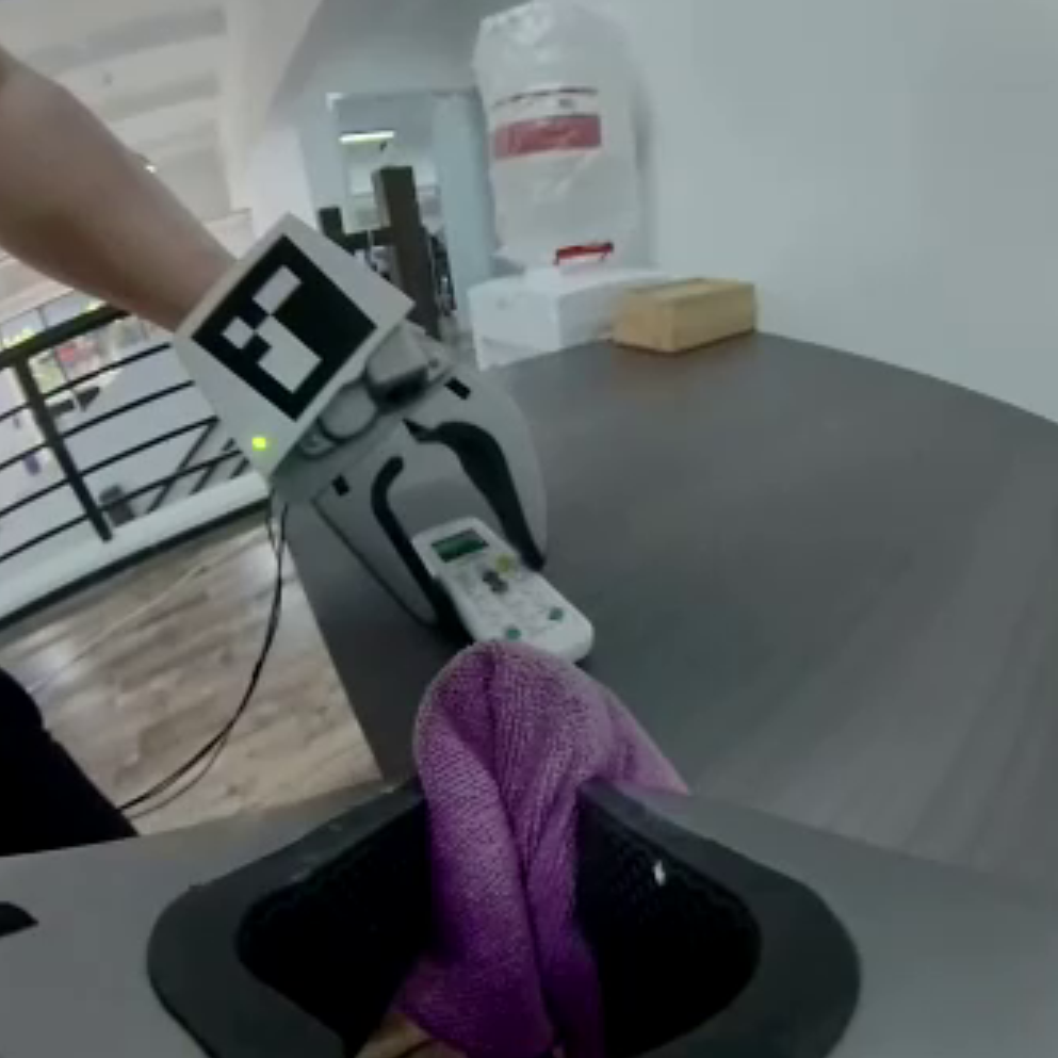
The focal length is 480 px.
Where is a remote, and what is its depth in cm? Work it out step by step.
Pixel: (500, 596)
Edges: (467, 631), (526, 568)
Size in pixels = sqrt((526 - 467)**2 + (631 - 568)**2) = 86 px
True size ~ 4.7 cm
Depth = focal length * true size / size in pixels = 480 * 4.7 / 86 = 26.2 cm
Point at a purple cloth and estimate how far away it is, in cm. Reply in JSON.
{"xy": [516, 727], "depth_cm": 10.3}
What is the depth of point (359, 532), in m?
0.23
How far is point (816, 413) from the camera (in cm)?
43.9
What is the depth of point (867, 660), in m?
0.20
